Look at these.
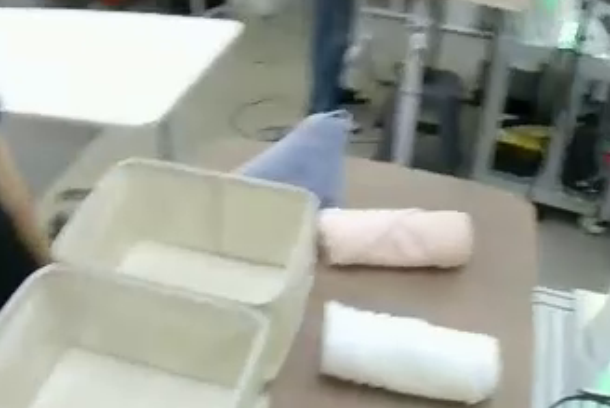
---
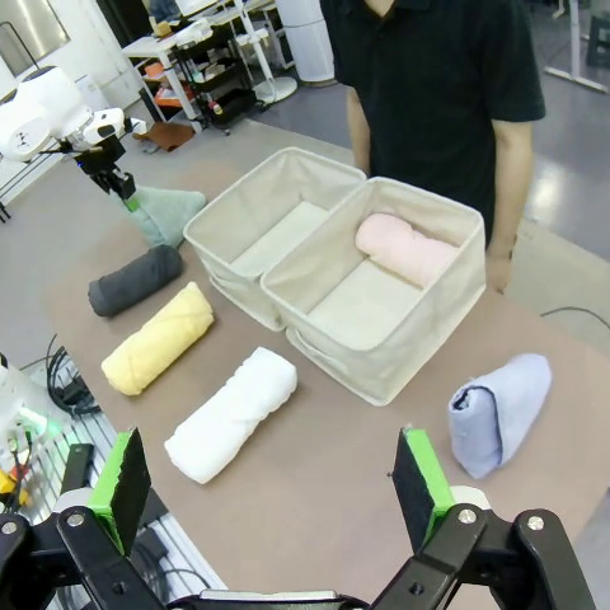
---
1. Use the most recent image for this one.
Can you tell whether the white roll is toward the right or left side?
Left.
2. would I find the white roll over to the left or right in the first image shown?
Right.
